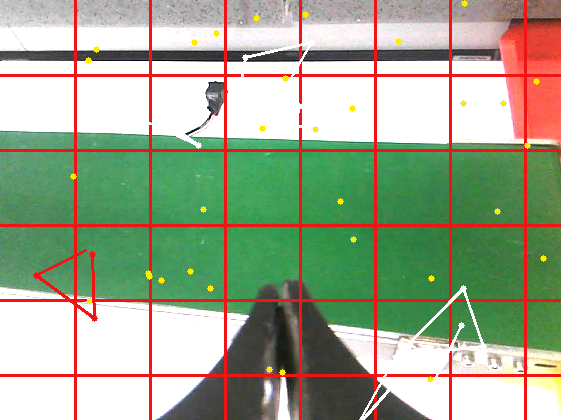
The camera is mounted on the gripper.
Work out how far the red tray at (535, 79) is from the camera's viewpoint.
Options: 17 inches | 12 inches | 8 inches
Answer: 17 inches
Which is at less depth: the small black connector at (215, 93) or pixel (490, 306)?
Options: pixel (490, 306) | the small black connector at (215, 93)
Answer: pixel (490, 306)
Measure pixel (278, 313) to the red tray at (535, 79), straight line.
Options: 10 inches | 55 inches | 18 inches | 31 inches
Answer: 18 inches
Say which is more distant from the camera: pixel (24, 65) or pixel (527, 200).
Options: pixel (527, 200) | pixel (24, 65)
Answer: pixel (24, 65)
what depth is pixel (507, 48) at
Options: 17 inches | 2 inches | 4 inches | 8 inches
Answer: 17 inches
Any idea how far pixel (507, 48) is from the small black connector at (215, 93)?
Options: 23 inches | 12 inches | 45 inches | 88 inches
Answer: 12 inches
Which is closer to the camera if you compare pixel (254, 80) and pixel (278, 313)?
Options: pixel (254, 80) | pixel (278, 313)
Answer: pixel (278, 313)
